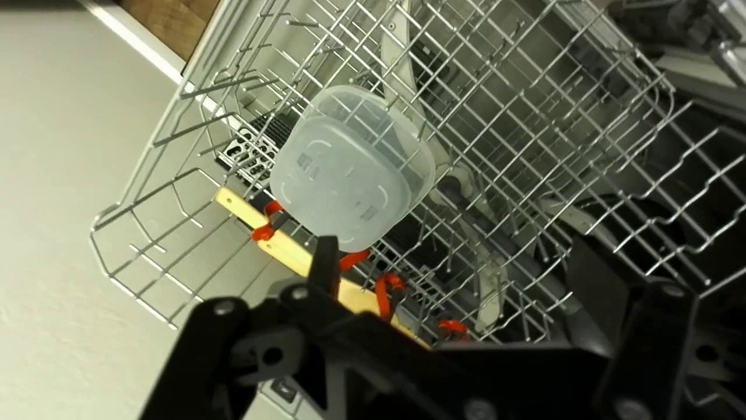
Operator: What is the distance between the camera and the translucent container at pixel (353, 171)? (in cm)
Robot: about 42.5 centimeters
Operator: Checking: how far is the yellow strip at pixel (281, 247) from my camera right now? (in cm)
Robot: about 58.1 centimeters
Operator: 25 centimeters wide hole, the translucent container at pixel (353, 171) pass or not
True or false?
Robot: true
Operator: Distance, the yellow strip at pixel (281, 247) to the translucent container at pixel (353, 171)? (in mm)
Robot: about 208 millimeters
